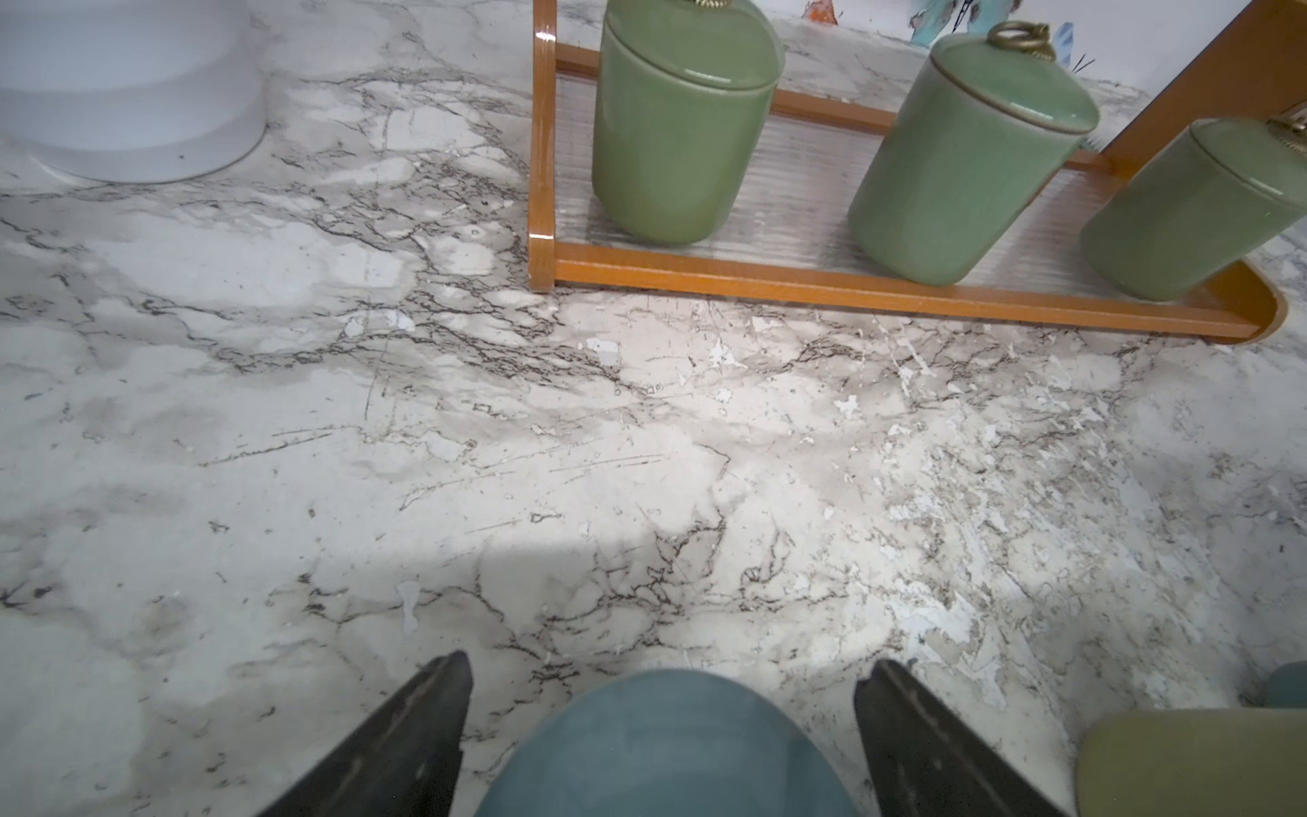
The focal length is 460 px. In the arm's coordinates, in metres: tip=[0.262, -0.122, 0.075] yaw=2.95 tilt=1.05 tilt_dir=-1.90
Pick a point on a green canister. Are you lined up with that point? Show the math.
Green canister: pixel (691, 60)
Spot straight below the gripper: (613, 694)
Gap right in the image ≈ 0.006 m
Gap up in the image ≈ 0.180 m
Image right, in the arm's axes = (cos(yaw), sin(yaw)) = (cos(2.95), sin(2.95)) = (-0.982, 0.190)
Image up, in the arm's axes = (-sin(yaw), cos(yaw)) = (-0.190, -0.982)
Move = gap right × image right + gap up × image up = 0.006 × (-0.982, 0.190) + 0.180 × (-0.190, -0.982) = (-0.040, -0.176) m
New position = tip + move = (0.262, -0.122) + (-0.040, -0.176) = (0.222, -0.298) m
Distance to move = √((-0.040)² + (-0.176)²) = 0.180 m
Lined up (within 0.02 m)? 0.180 ≥ 0.02, so no
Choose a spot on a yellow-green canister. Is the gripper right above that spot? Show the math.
Yellow-green canister: pixel (1154, 257)
Spot straight below the gripper: (613, 694)
Gap right in the image ≈ 0.308 m
Gap up in the image ≈ 0.212 m
Image right, in the arm's axes = (cos(yaw), sin(yaw)) = (cos(2.95), sin(2.95)) = (-0.982, 0.190)
Image up, in the arm's axes = (-sin(yaw), cos(yaw)) = (-0.190, -0.982)
Move = gap right × image right + gap up × image up = 0.308 × (-0.982, 0.190) + 0.212 × (-0.190, -0.982) = (-0.343, -0.150) m
New position = tip + move = (0.262, -0.122) + (-0.343, -0.150) = (-0.081, -0.272) m
Distance to move = √((-0.343)² + (-0.150)²) = 0.374 m
Lined up (within 0.02 m)? 0.374 ≥ 0.02, so no
